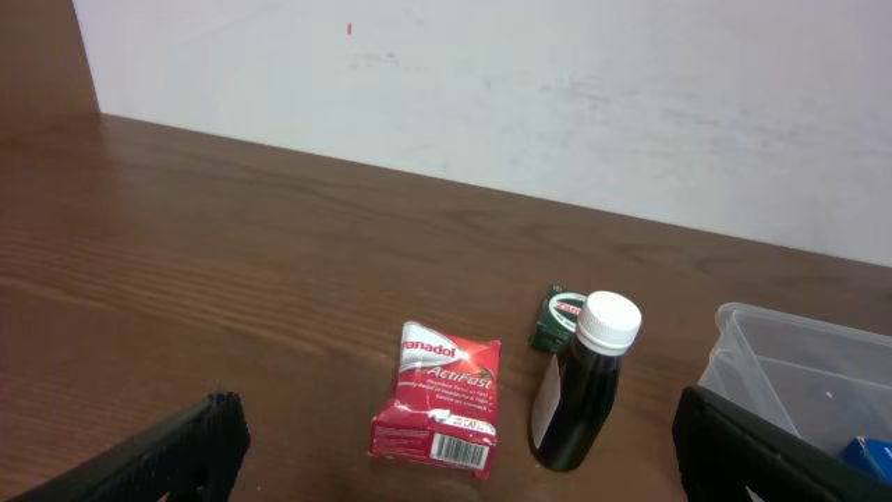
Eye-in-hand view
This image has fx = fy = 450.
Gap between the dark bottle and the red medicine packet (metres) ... 0.024
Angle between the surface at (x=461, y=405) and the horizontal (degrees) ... 6
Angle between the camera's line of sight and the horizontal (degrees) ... 32
